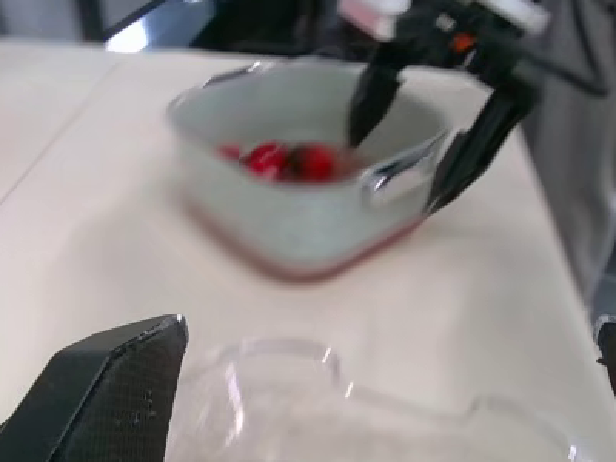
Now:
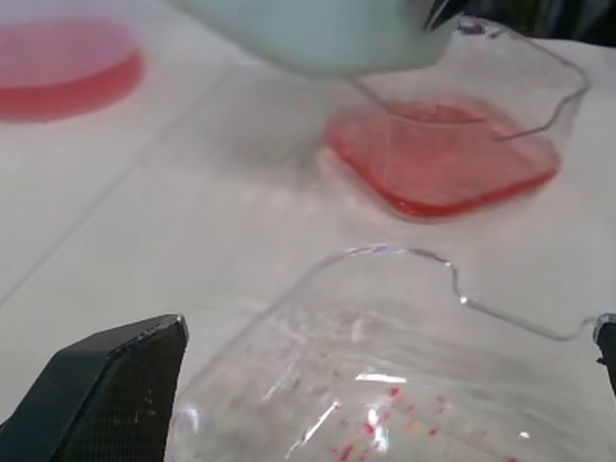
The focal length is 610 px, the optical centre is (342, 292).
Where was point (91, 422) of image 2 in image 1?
on the gripper
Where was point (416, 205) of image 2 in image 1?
[289, 270]
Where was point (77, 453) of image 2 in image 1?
on the gripper
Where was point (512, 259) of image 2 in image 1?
[392, 316]
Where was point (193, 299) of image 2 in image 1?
hidden
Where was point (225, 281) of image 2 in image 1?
hidden
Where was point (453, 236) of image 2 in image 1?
[330, 296]
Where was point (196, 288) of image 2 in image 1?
hidden
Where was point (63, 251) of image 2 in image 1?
out of view
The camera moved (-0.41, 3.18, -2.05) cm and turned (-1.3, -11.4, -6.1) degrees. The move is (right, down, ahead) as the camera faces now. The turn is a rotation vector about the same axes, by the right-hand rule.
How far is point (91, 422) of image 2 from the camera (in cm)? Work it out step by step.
Match in image 1: it moves with the camera, so can't triangulate
Depth by eye ≈ 6.6 cm
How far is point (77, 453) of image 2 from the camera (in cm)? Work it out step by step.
Match in image 1: it moves with the camera, so can't triangulate
Depth by eye ≈ 6.3 cm
